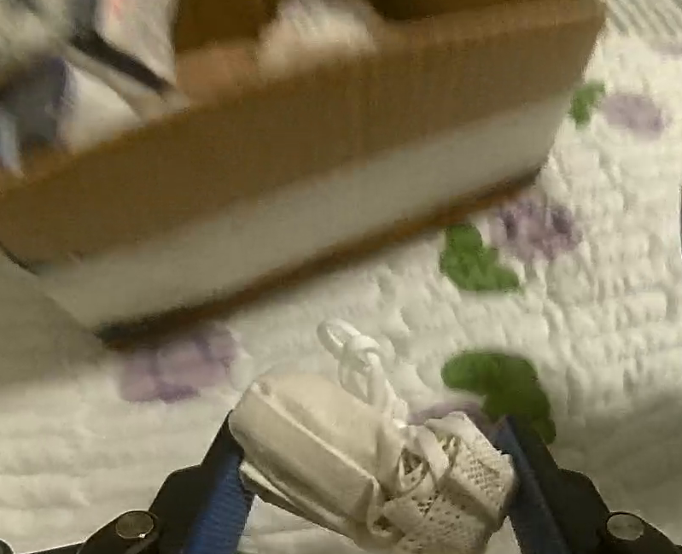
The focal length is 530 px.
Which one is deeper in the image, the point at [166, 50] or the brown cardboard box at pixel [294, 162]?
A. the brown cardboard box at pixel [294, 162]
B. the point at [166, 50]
B. the point at [166, 50]
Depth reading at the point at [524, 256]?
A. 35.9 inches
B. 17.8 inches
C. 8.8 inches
C. 8.8 inches
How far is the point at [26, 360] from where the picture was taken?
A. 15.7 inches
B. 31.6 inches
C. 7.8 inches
C. 7.8 inches
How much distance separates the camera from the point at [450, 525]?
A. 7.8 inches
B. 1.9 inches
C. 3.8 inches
C. 3.8 inches
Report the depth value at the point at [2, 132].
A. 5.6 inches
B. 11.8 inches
A. 5.6 inches
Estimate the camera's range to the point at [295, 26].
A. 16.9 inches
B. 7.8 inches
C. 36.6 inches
B. 7.8 inches
